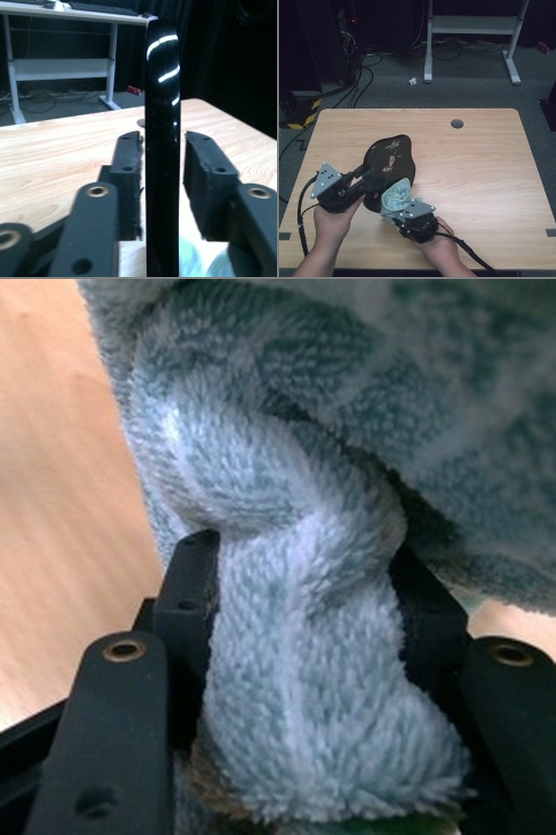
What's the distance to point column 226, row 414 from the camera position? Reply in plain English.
Close to 2.8 inches.
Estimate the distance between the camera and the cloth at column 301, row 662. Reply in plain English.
Somewhere near 2.7 inches.
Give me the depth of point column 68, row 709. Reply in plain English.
Estimated at 2.4 inches.
